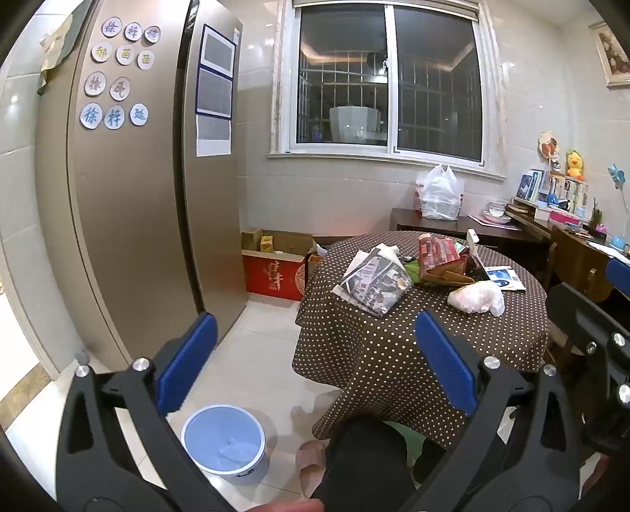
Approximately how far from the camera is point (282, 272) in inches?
59.67

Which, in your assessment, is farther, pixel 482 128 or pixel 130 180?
pixel 482 128

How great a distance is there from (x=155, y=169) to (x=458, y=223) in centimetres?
140.0

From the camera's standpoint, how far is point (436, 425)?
28.8 cm

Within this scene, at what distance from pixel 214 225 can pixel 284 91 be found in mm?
1005

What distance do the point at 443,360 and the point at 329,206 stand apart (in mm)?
1480

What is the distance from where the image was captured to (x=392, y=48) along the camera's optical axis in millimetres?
1167

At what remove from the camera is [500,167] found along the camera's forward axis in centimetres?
117.4

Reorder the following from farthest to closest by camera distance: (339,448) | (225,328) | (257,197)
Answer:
1. (257,197)
2. (225,328)
3. (339,448)

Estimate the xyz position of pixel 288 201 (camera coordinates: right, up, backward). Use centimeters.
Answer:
(-18.6, 28.8, -158.4)

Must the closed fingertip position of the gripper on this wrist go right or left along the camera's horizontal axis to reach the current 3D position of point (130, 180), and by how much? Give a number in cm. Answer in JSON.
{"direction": "left", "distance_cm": 55.4}

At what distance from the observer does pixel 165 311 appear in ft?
2.475

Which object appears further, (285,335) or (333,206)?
(333,206)

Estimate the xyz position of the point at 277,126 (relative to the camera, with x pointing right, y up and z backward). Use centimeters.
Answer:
(-24.7, 76.4, -142.5)

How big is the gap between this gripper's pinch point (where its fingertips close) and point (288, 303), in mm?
1463

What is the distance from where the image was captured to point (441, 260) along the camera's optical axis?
431 mm

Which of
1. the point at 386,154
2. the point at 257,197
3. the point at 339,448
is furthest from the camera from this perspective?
the point at 257,197

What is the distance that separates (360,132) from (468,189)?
802 millimetres

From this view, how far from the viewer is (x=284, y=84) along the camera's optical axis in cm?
134.2

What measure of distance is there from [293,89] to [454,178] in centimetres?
117.7

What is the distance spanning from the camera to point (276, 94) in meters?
1.347

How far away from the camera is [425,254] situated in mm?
452

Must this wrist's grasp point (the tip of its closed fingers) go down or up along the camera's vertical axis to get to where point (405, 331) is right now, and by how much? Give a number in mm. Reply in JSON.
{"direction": "down", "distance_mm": 88}

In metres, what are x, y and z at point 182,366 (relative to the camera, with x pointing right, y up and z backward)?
(-0.048, -0.044, -0.070)

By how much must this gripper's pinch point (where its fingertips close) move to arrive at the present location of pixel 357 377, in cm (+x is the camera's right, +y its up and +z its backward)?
(6.4, -17.1, -20.3)

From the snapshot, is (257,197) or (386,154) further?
(257,197)

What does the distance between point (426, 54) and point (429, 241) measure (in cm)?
152.5
